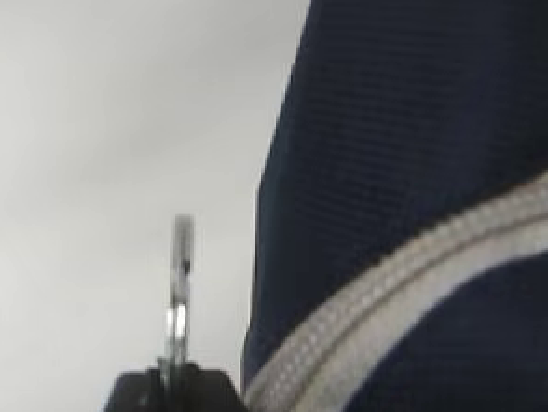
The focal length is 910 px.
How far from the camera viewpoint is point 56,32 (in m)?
0.441

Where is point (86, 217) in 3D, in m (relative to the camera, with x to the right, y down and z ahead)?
(-0.077, 0.005, 0.372)

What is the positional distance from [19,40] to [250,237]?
17.2 cm

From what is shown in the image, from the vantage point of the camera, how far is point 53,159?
393mm

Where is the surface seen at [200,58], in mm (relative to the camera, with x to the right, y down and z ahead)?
(-34, -67, 418)

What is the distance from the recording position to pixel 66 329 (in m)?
0.342

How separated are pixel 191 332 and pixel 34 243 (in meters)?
0.082

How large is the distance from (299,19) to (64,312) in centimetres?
17.4

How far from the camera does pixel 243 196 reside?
368mm

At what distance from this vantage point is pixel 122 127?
399mm

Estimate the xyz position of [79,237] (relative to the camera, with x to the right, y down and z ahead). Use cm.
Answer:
(-7.9, 1.3, 36.7)

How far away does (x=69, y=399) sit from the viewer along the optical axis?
12.74 inches

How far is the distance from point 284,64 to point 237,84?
2.3 centimetres

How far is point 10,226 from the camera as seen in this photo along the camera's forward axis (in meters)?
0.374

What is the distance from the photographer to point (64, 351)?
33.6cm

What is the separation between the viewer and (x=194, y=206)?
0.369 metres

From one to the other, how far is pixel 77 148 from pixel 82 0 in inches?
3.78
